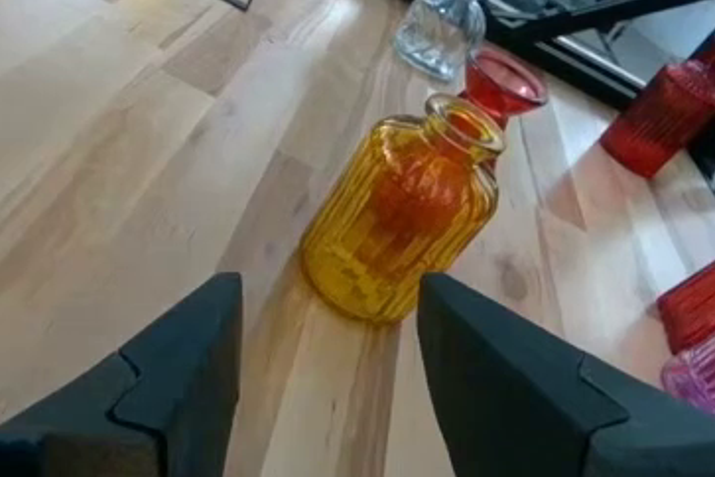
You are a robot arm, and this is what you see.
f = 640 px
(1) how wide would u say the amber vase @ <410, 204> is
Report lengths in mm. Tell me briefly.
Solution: It's about 58 millimetres across.
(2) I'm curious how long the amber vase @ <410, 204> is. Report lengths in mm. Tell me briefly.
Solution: Looks like 102 millimetres.
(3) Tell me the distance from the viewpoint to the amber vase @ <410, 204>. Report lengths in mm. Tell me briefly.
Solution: I'd estimate 249 millimetres.
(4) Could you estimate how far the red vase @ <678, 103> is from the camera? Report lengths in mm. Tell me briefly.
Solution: Somewhere near 538 millimetres.
